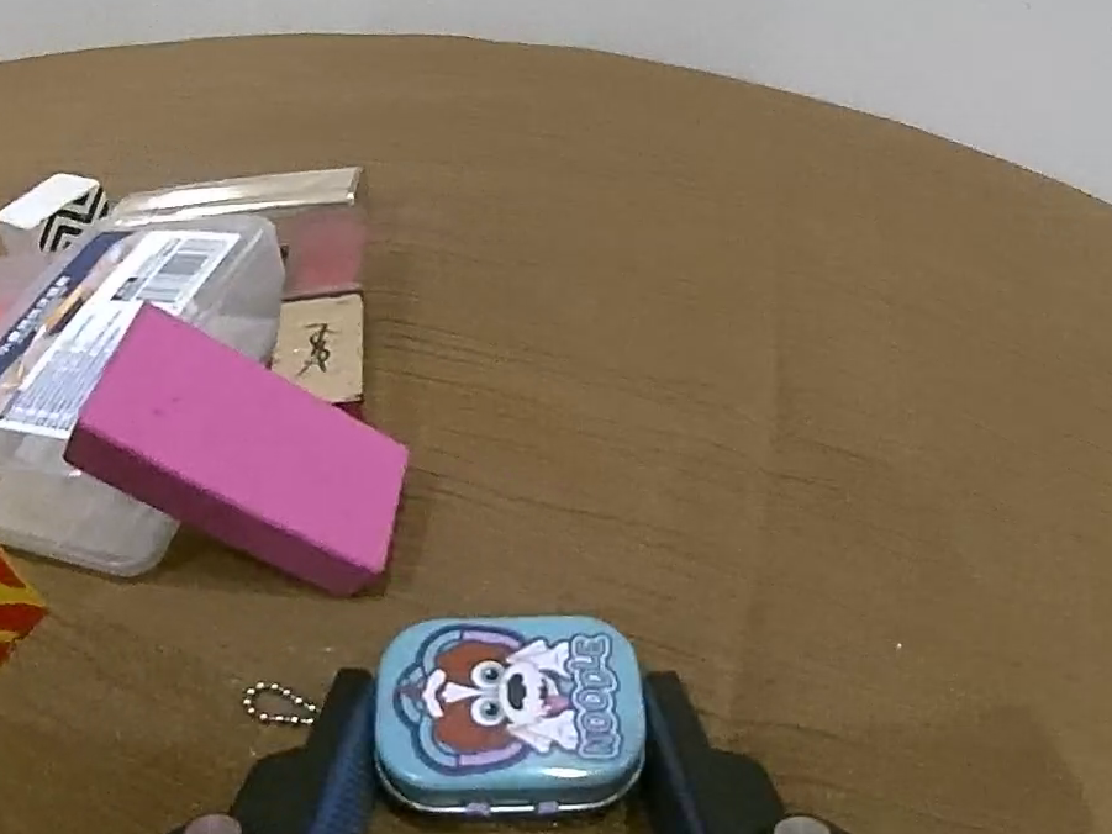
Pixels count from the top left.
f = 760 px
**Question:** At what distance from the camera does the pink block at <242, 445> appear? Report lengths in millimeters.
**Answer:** Approximately 125 mm

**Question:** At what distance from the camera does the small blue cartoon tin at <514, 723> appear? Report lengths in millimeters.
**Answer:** Approximately 101 mm

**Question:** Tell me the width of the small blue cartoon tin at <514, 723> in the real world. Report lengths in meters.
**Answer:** Approximately 0.038 m

